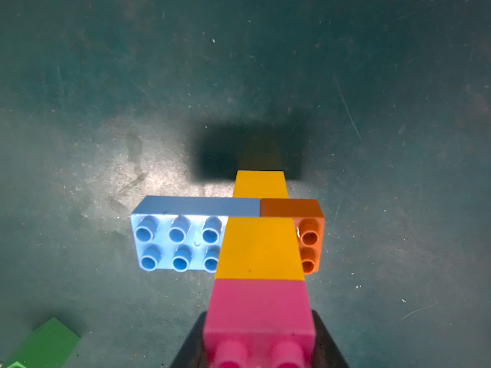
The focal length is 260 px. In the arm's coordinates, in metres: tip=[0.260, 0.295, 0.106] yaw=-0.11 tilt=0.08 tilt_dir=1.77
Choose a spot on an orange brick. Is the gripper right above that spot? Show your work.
Orange brick: at (300, 209)
Going straight down, the gripper lands at: (252, 328)
Error right in the picture ≈ 0.021 m
Error up in the picture ≈ 0.026 m
Picture right, in the arm's axes = (cos(yaw), sin(yaw)) = (cos(-0.11), sin(-0.11)) = (0.994, -0.110)
Picture up, in the arm's axes = (-sin(yaw), cos(yaw)) = (0.110, 0.994)
Move = error right × picture right + error up × picture up = 0.021 × (0.994, -0.110) + 0.026 × (0.110, 0.994) = (0.024, 0.024) m
New position = tip + move = (0.260, 0.295) + (0.024, 0.024) = (0.284, 0.319) m
Distance to move = √(0.024² + 0.024²) = 0.034 m
Lined up (within 0.02 m)? 0.034 ≥ 0.02, so no
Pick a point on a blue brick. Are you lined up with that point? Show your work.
Blue brick: at (179, 226)
Going straight down, the gripper lands at: (252, 328)
Error right in the picture ≈ -0.036 m
Error up in the picture ≈ 0.021 m
Picture right, in the arm's axes = (cos(yaw), sin(yaw)) = (cos(-0.11), sin(-0.11)) = (0.994, -0.110)
Picture up, in the arm's axes = (-sin(yaw), cos(yaw)) = (0.110, 0.994)
Move = error right × picture right + error up × picture up = -0.036 × (0.994, -0.110) + 0.021 × (0.110, 0.994) = (-0.033, 0.025) m
New position = tip + move = (0.260, 0.295) + (-0.033, 0.025) = (0.227, 0.320) m
Distance to move = √((-0.033)² + 0.025²) = 0.041 m
Lined up (within 0.02 m)? 0.041 ≥ 0.02, so no
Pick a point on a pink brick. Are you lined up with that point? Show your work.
Pink brick: at (259, 323)
Going straight down, the gripper lands at: (252, 328)
Error right in the picture ≈ 0.002 m
Error up in the picture ≈ 0.022 m
Picture right, in the arm's axes = (cos(yaw), sin(yaw)) = (cos(-0.11), sin(-0.11)) = (0.994, -0.110)
Picture up, in the arm's axes = (-sin(yaw), cos(yaw)) = (0.110, 0.994)
Move = error right × picture right + error up × picture up = 0.002 × (0.994, -0.110) + 0.022 × (0.110, 0.994) = (0.004, 0.022) m
New position = tip + move = (0.260, 0.295) + (0.004, 0.022) = (0.264, 0.317) m
Distance to move = √(0.004² + 0.022²) = 0.022 m
Lined up (within 0.02 m)? 0.022 ≥ 0.02, so no
